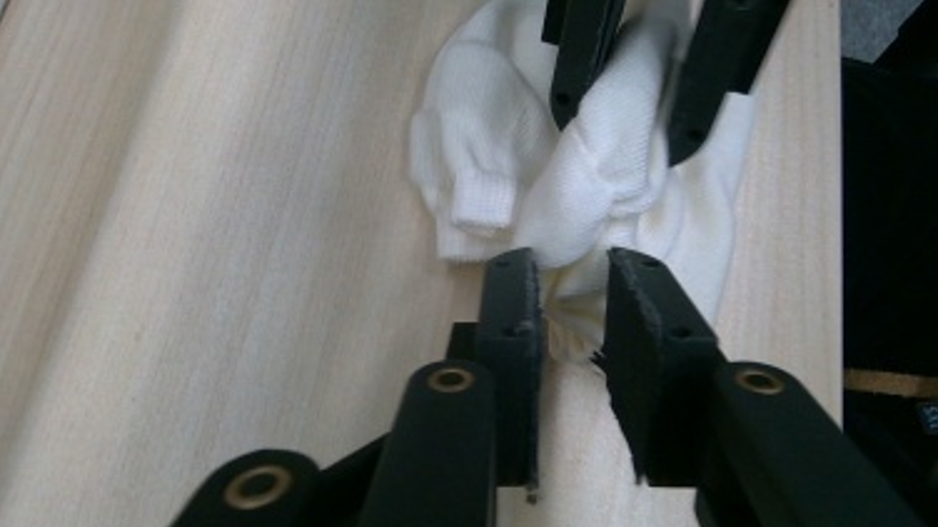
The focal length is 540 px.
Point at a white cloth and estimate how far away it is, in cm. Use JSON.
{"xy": [570, 193], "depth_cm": 9.0}
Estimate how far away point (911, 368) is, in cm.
25.0
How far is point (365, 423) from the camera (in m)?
0.123
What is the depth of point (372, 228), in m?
0.133
